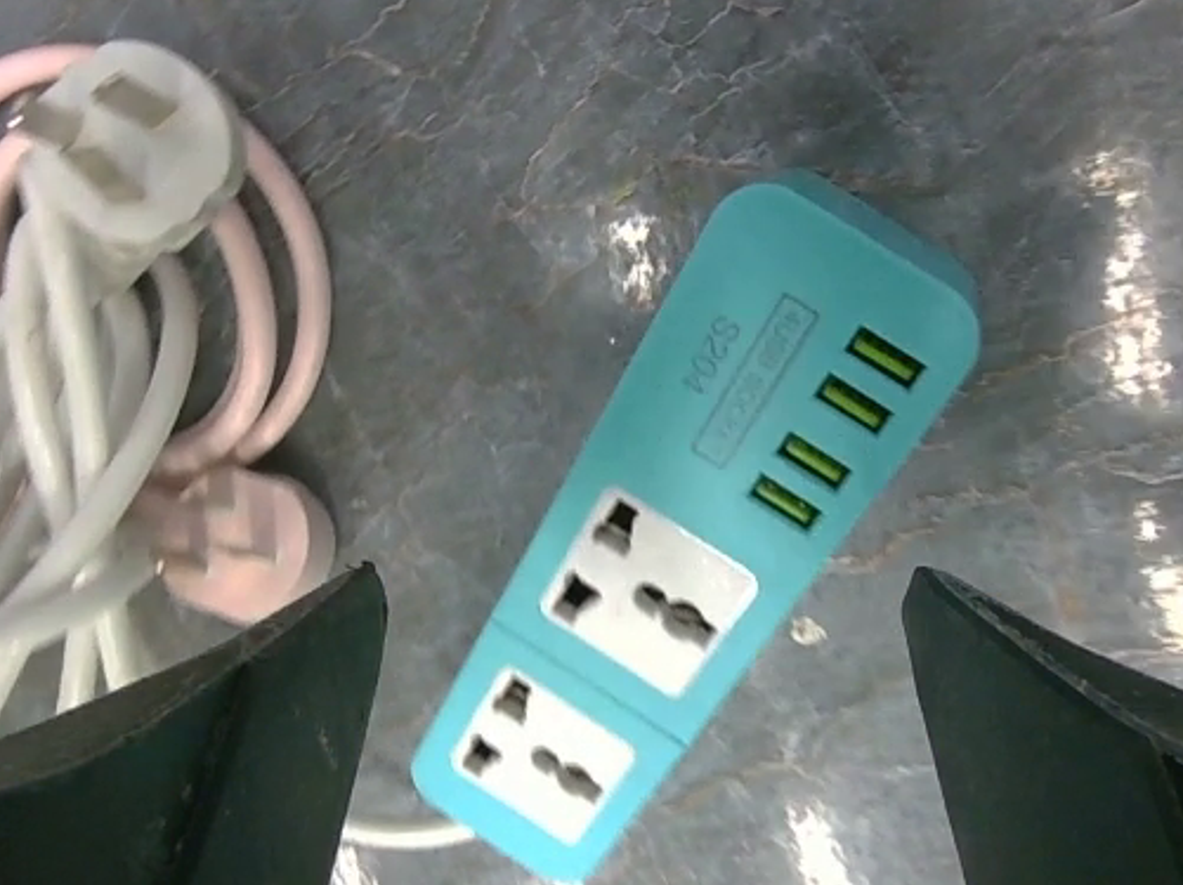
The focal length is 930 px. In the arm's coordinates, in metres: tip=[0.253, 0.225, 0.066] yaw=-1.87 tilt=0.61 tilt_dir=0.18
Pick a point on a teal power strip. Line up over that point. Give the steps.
Teal power strip: at (700, 534)
Where the gripper would land: (685, 533)
Error right in the picture ≈ 0.003 m
Error up in the picture ≈ 0.000 m
Picture right, in the arm's axes = (cos(yaw), sin(yaw)) = (cos(-1.87), sin(-1.87)) = (-0.295, -0.956)
Picture up, in the arm's axes = (-sin(yaw), cos(yaw)) = (0.956, -0.295)
Move = error right × picture right + error up × picture up = 0.003 × (-0.295, -0.956) + 0.000 × (0.956, -0.295) = (-0.001, -0.003) m
Target = tip + move = (0.253, 0.225) + (-0.001, -0.003) = (0.252, 0.222) m
Length of the move = √((-0.001)² + (-0.003)²) = 0.003 m
Lined up before the move (within 0.02 m)? 0.003 < 0.02, so yes
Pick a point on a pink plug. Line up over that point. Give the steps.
Pink plug: at (237, 541)
Where the gripper would land: (685, 533)
Error right in the picture ≈ -0.109 m
Error up in the picture ≈ -0.018 m
Picture right, in the arm's axes = (cos(yaw), sin(yaw)) = (cos(-1.87), sin(-1.87)) = (-0.295, -0.956)
Picture up, in the arm's axes = (-sin(yaw), cos(yaw)) = (0.956, -0.295)
Move = error right × picture right + error up × picture up = -0.109 × (-0.295, -0.956) + (-0.018) × (0.956, -0.295) = (0.015, 0.110) m
Target = tip + move = (0.253, 0.225) + (0.015, 0.110) = (0.268, 0.335) m
Length of the move = √(0.015² + 0.110²) = 0.111 m
Lined up before the move (within 0.02 m)? 0.111 ≥ 0.02, so no
